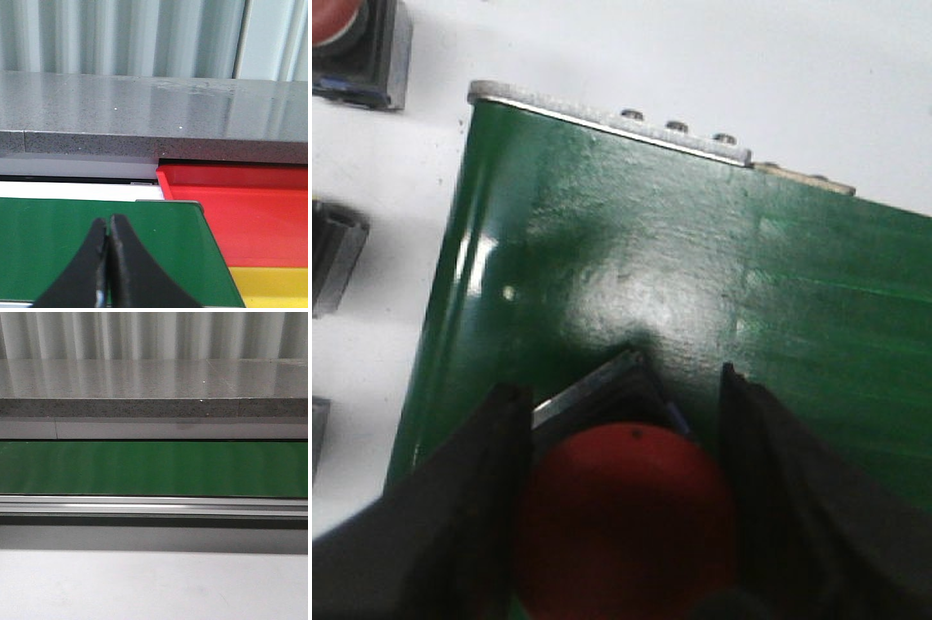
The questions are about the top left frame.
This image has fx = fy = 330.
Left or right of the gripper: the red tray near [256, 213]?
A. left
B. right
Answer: B
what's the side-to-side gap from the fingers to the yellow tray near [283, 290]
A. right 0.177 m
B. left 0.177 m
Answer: A
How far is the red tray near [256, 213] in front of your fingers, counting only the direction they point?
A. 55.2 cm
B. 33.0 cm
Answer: B
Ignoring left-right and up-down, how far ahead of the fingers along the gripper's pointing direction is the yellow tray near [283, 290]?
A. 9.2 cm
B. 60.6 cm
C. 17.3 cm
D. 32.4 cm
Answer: C
